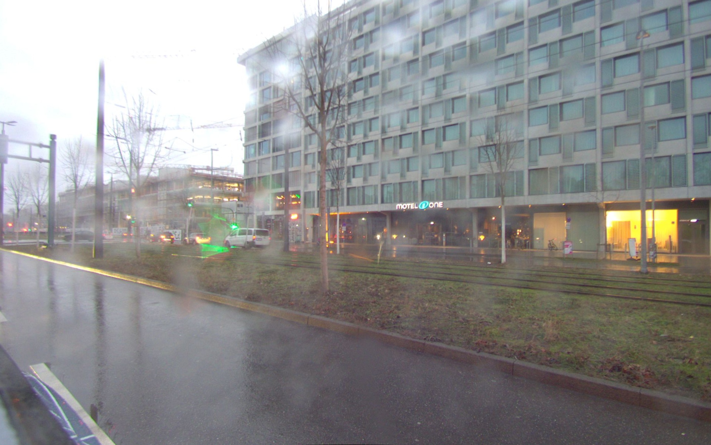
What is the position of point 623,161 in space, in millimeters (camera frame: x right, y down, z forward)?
(22460, -4779, 30326)

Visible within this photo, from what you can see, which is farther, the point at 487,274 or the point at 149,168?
the point at 149,168

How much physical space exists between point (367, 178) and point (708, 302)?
136 feet

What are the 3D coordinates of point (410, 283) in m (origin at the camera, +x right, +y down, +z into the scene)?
(1.48, 1.48, 9.03)

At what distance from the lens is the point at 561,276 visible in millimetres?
10726

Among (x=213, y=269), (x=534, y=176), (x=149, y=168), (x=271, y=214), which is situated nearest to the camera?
(x=213, y=269)

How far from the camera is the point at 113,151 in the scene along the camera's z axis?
13.6 meters

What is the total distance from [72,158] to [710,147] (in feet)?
138

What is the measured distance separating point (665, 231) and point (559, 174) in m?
8.94

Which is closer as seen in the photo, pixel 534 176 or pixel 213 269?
pixel 213 269

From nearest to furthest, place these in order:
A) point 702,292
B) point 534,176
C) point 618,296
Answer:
point 618,296
point 702,292
point 534,176

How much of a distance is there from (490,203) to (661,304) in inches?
1249

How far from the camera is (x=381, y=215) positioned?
4878 cm

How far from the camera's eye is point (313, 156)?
54553 mm

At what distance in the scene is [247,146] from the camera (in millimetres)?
69527

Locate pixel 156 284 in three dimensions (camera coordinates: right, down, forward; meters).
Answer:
(-4.88, 1.56, 9.31)

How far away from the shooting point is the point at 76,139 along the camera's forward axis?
2104 centimetres

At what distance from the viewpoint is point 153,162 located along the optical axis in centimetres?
1462

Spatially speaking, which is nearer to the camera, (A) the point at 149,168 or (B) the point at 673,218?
(A) the point at 149,168

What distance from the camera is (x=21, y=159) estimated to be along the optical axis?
75.2ft

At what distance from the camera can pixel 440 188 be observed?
4070 cm

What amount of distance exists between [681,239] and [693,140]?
7.47m

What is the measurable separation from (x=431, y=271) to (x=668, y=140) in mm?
28092
